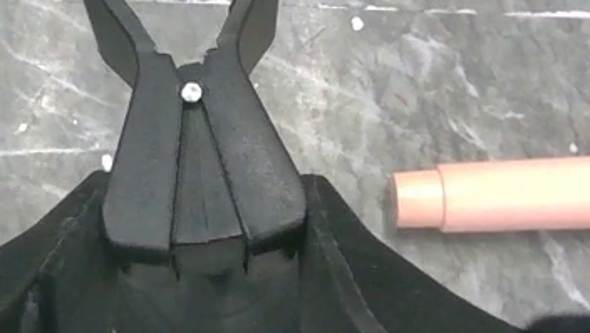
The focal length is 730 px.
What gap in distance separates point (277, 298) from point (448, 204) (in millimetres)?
87

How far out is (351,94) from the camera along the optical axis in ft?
1.191

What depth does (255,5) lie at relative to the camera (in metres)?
0.155

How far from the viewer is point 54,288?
0.088 meters

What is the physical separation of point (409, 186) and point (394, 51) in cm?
7.5

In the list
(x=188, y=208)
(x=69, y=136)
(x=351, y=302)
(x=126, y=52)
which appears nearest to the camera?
(x=351, y=302)

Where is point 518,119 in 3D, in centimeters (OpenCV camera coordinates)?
(10.9, -2.4, 36.7)

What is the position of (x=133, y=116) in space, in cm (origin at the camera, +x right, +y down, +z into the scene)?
(-3.1, -1.0, 13.6)

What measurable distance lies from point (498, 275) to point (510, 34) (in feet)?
0.395

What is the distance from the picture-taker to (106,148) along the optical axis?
13.76 inches

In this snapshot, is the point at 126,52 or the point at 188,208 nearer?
the point at 188,208

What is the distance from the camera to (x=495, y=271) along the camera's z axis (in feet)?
1.165

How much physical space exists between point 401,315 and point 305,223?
0.038 m

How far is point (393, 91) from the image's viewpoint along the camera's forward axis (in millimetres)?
365

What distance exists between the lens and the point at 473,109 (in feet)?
1.203

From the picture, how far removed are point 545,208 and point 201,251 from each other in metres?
0.241

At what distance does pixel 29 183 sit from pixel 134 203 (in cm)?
24.0

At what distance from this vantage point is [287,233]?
4.97 inches

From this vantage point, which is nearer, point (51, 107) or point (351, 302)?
point (351, 302)

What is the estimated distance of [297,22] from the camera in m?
0.366

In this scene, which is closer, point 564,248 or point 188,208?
point 188,208

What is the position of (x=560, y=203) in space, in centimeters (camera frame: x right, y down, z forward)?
(11.5, 1.5, 33.1)

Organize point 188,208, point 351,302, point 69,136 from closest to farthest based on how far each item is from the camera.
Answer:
point 351,302
point 188,208
point 69,136
